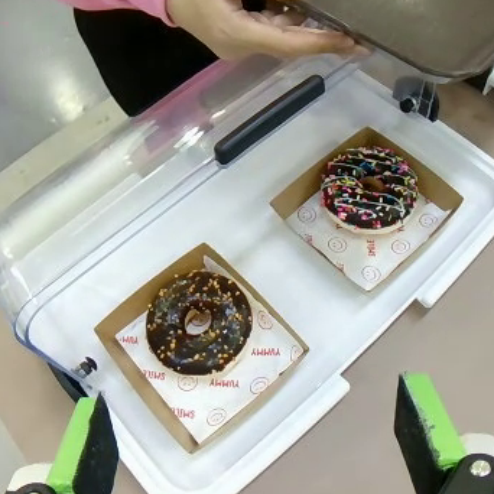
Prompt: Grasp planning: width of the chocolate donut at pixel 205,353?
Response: 8.9 centimeters

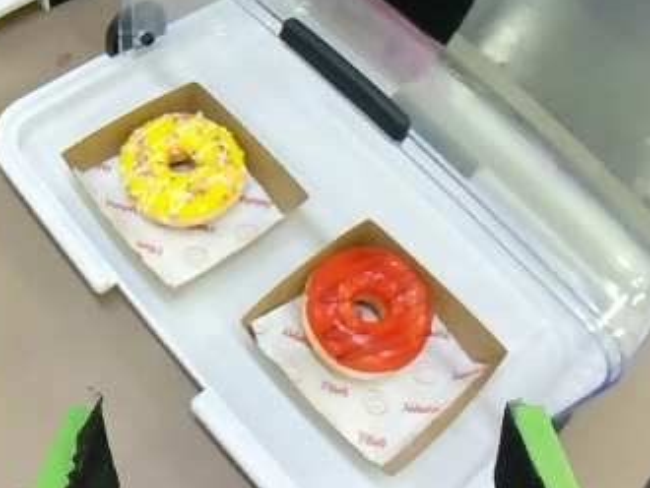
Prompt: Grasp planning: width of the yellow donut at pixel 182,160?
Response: 9.0 centimeters

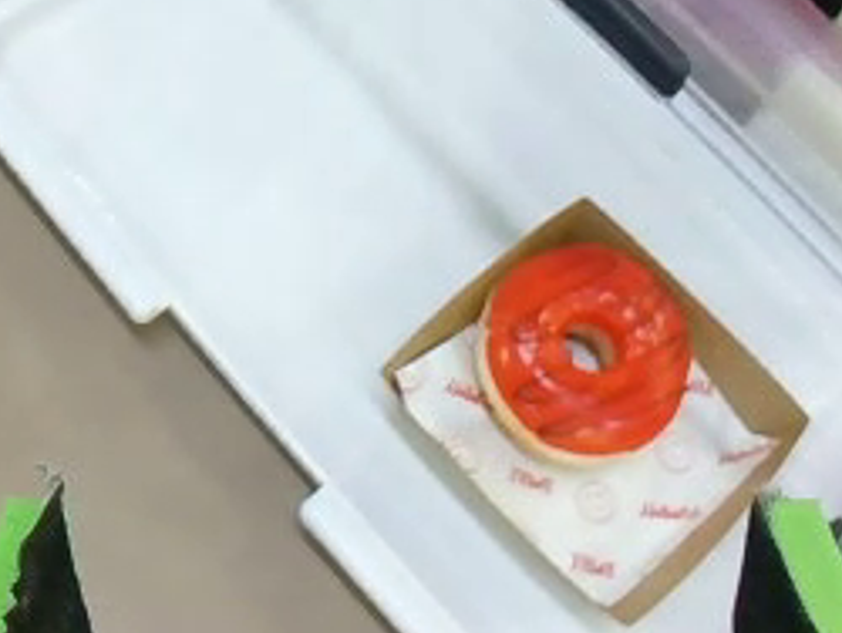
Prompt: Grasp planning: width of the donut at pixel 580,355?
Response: 9.0 centimeters

